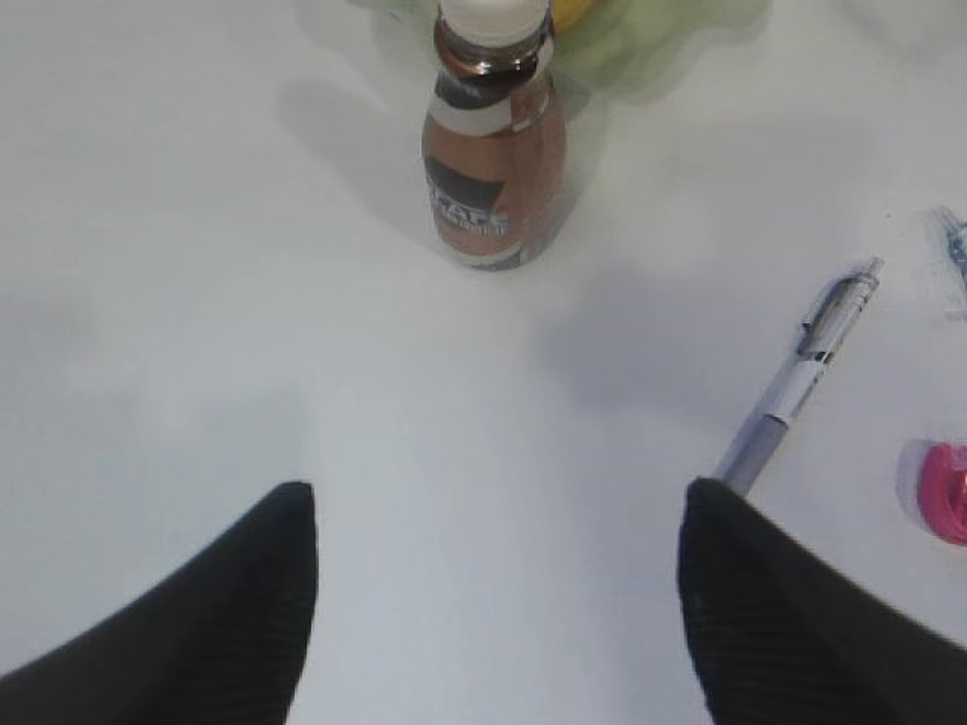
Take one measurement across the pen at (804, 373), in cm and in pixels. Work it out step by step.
Actual size ~ 1.7 cm
Endpoints: (784, 362), (818, 382)
Size in pixels = sqrt((818 - 784)**2 + (382 - 362)**2) = 39 px
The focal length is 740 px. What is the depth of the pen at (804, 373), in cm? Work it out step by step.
Depth = focal length * actual size / size in pixels = 740 * 1.7 / 39 = 32.3 cm
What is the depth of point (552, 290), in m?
0.353
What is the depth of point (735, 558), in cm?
9.6
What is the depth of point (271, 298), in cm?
35.5
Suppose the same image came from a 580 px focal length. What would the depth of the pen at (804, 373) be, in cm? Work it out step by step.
Depth = focal length * actual size / size in pixels = 580 * 1.7 / 39 = 25.3 cm
